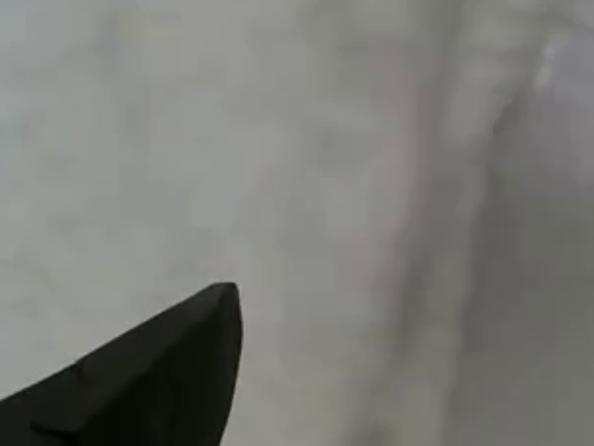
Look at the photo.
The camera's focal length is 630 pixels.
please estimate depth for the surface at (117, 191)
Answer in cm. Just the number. 21.2
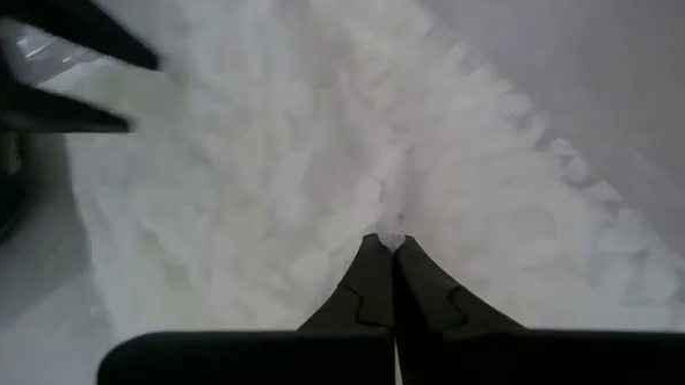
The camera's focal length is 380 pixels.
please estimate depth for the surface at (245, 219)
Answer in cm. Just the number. 19.2
